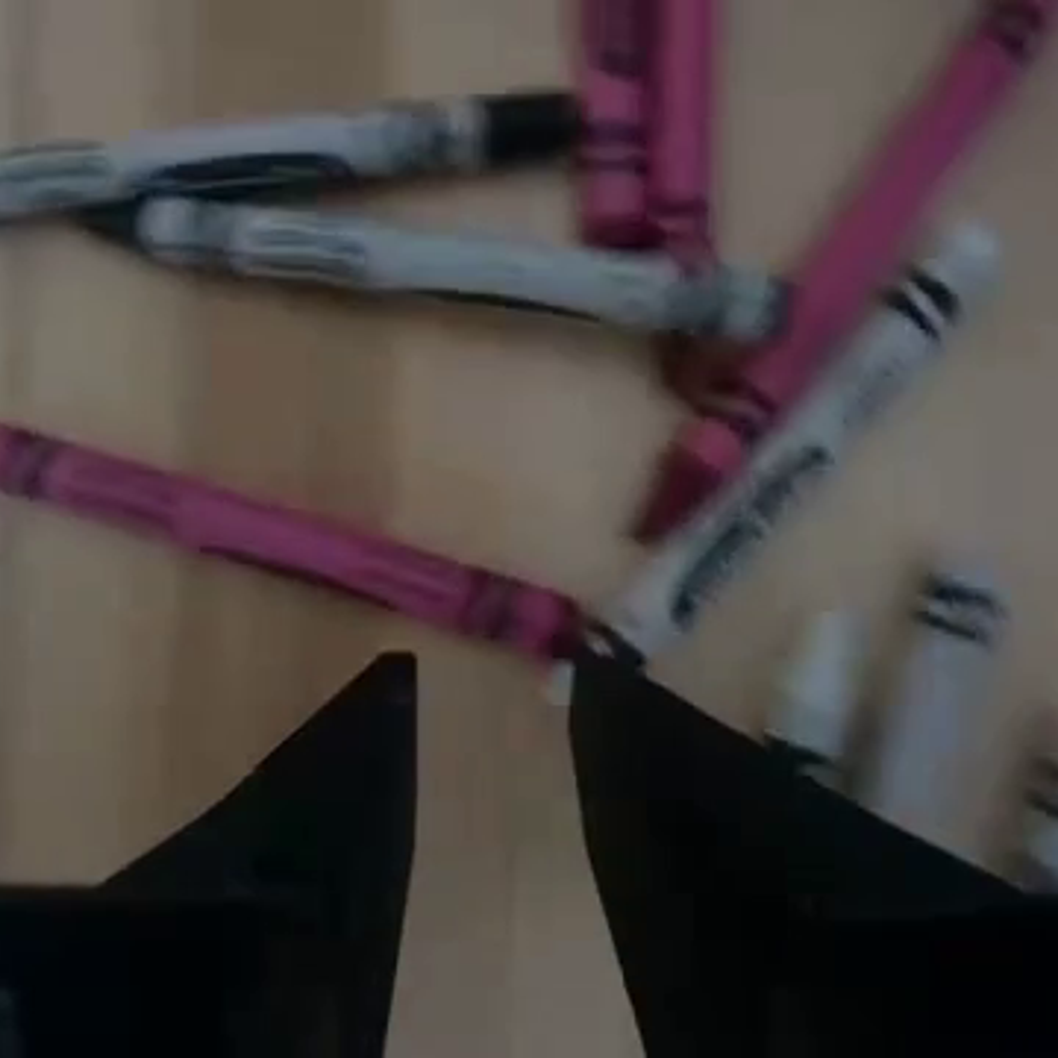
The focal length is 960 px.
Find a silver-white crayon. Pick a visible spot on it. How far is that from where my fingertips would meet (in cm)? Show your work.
Where the fingertips would meet: pixel (505, 703), depth ≈ 11.0 cm
Silver-white crayon: pixel (930, 715), depth ≈ 12.0 cm
Ahead = object depth - fingertip depth = 12.0 - 11.0 = 1.0 cm
Right of the fingertips ≈ 5.5 cm
Down from the fingertips ≈ 0.4 cm
Straight-line distance = √(ahead² + right² + down²) = √(1.0² + 5.5² + 0.4²) = 5.6 cm
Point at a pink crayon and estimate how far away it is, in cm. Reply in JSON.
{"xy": [101, 486], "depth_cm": 11.9}
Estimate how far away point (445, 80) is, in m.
0.126
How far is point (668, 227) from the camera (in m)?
0.120
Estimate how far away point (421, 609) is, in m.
0.121
